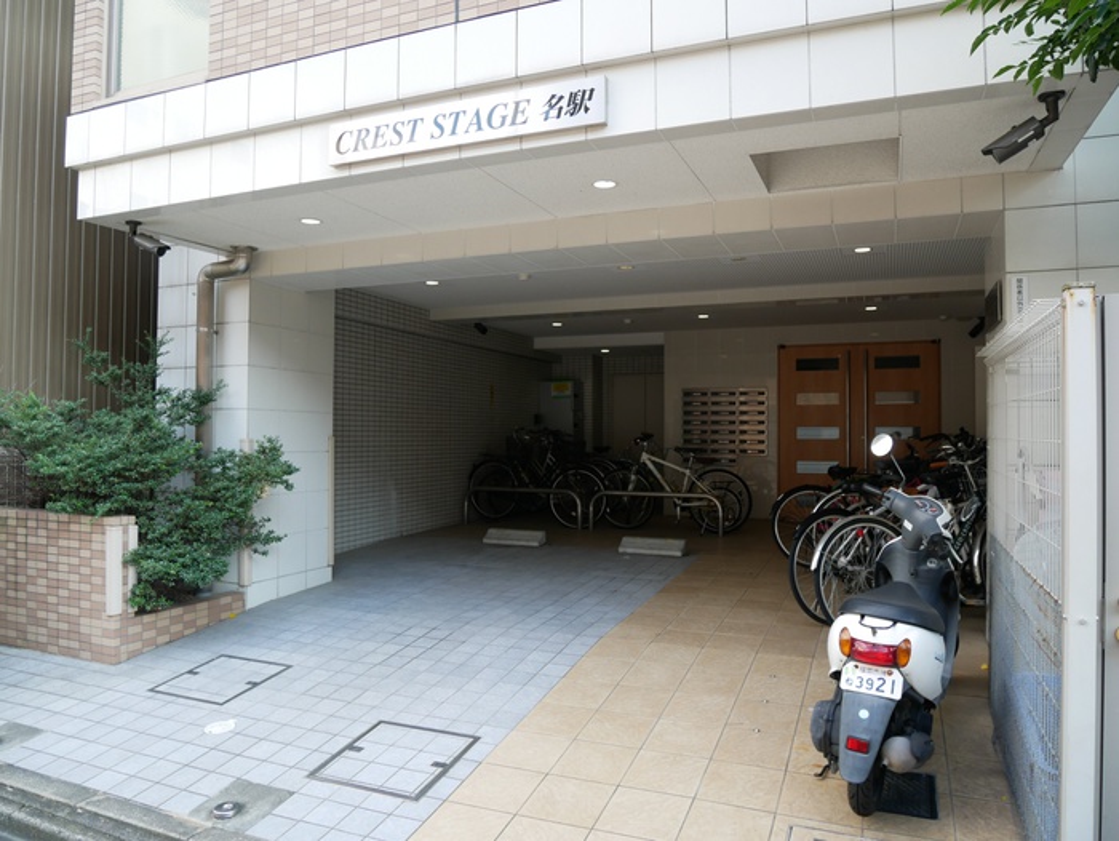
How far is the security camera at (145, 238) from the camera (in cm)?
454.7
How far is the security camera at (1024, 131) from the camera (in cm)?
286.5
